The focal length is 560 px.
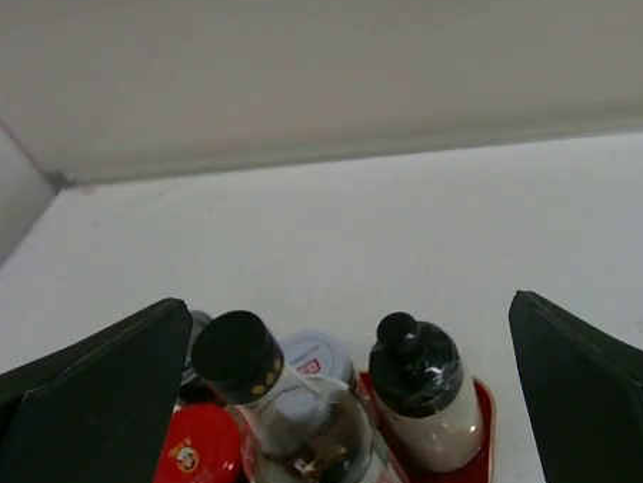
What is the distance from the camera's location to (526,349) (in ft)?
0.427

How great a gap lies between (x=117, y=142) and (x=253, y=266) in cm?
35.3

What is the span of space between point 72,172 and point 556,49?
736mm

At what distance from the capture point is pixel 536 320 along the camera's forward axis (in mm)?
122

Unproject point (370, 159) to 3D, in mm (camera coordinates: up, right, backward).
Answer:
(99, 60, -679)

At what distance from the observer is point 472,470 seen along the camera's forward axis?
15.47 inches

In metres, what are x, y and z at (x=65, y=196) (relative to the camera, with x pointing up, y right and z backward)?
(0.067, -0.379, -0.860)

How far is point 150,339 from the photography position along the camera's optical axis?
0.417 ft

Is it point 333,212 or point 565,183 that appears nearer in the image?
point 565,183

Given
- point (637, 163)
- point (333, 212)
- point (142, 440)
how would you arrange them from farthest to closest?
point (333, 212) > point (637, 163) > point (142, 440)

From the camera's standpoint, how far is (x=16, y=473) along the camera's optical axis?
81 mm

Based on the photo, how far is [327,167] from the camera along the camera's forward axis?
0.696 metres

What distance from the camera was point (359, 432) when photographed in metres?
0.262

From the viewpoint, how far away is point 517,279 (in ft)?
1.618

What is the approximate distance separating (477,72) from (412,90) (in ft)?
0.257

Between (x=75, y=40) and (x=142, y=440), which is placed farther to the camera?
(x=75, y=40)

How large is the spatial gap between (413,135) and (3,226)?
622mm

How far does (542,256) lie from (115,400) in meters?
0.460

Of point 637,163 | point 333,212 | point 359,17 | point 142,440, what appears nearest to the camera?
point 142,440

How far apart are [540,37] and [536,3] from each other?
0.037 metres

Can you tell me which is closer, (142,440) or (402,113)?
(142,440)

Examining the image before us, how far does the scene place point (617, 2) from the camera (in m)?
0.502

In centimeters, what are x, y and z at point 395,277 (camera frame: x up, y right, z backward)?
(-3.5, 7.2, -54.2)
